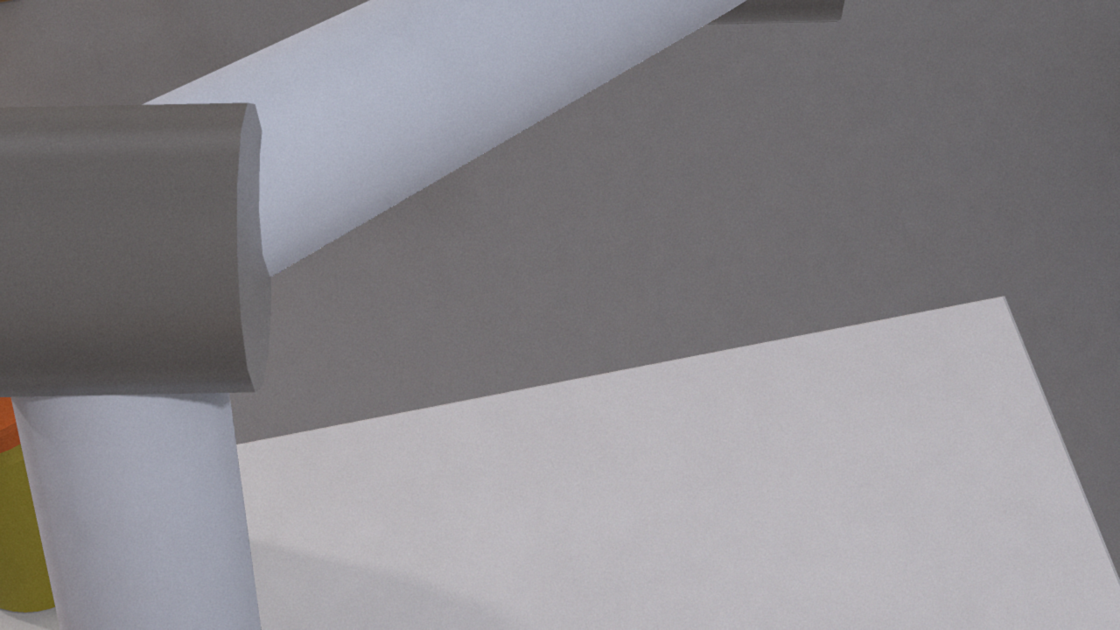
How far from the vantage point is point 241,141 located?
0.57 metres

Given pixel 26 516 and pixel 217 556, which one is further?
pixel 26 516

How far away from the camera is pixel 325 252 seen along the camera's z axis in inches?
89.17

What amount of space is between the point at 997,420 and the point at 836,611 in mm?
135

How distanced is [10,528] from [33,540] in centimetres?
1.6

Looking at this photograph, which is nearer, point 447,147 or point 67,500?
point 67,500

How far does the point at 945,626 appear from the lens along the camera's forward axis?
1189mm

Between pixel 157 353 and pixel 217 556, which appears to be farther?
pixel 217 556

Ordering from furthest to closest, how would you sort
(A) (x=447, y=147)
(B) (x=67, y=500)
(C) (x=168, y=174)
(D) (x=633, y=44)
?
1. (D) (x=633, y=44)
2. (A) (x=447, y=147)
3. (B) (x=67, y=500)
4. (C) (x=168, y=174)

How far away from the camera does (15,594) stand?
3.864 feet

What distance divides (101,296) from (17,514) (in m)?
0.58

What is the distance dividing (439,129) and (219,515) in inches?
4.58

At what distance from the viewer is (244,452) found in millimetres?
1248

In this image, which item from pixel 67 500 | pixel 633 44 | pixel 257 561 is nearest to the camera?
pixel 67 500

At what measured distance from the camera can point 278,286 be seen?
88.34 inches

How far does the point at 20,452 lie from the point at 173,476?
1.650 feet

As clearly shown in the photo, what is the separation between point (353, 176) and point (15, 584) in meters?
0.59

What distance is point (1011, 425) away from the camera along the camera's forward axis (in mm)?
1252

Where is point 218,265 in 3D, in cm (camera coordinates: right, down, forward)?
(-7.4, -1.1, 56.1)

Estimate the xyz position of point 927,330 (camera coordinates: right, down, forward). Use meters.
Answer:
(0.184, 0.008, 1.286)

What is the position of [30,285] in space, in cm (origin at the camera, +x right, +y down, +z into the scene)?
(-11.6, -0.6, 56.2)

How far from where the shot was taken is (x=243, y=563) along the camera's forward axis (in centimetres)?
65.5

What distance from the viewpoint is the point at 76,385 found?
582 millimetres
